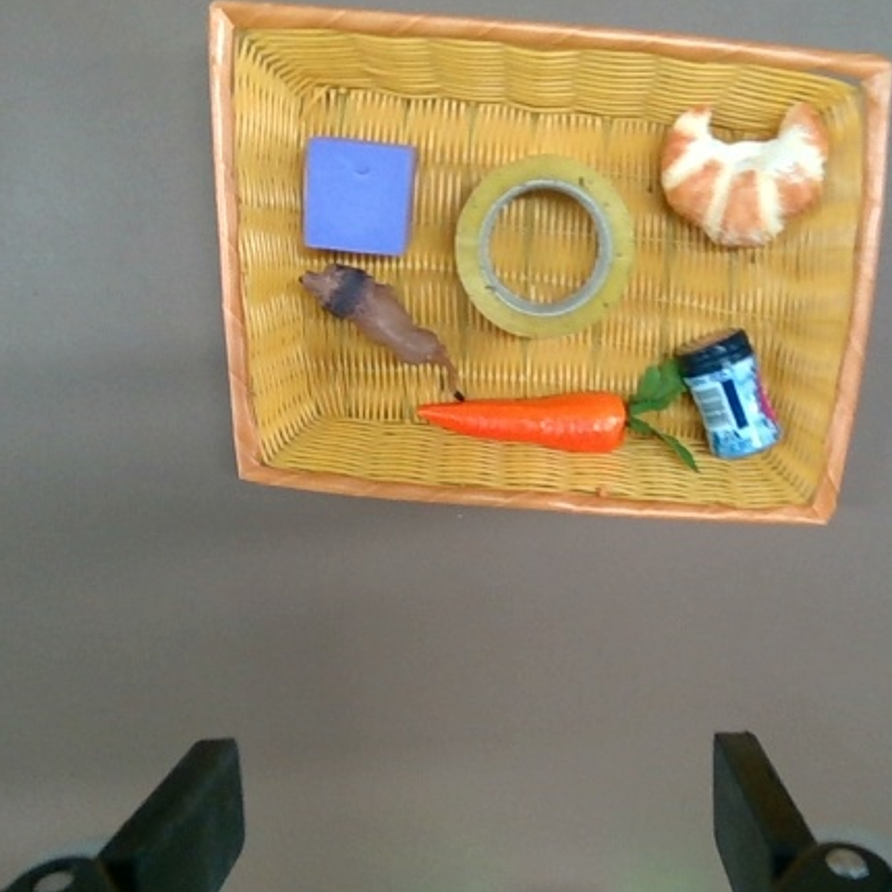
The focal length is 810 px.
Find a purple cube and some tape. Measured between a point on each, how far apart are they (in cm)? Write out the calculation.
Purple cube: pixel (355, 181), depth ≈ 47.0 cm
Tape: pixel (532, 318), depth ≈ 51.3 cm
Difference in the image plane ≈ 12.7 cm
Depth difference = 51.3 − 47.0 = 4.3 cm
Straight-line distance = √(difference in the image plane² + depth difference²) = √(12.7² + 4.3²) = 13.4 cm
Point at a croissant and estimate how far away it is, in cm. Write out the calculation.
Position in the image: (739, 191)
Opposite edges: (662, 177), (822, 174)
Span in the image = √((822 − 662)² + (177 − 174)²) = 160 px
Actual span ≈ 9.5 cm
Distance from the camera = focal length × actual span ÷ span in the image = 810 × 9.5 ÷ 160 = 48.1 cm
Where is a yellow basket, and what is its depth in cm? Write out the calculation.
Position in the image: (484, 94)
Opposite edges: (220, 242), (871, 292)
Span in the image = √((871 − 220)² + (292 − 242)²) = 653 px
Actual span ≈ 39.6 cm
Distance from the camera = focal length × actual span ÷ span in the image = 810 × 39.6 ÷ 653 = 49.1 cm
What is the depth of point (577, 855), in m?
0.669
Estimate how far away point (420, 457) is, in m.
0.545
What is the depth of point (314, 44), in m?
0.462
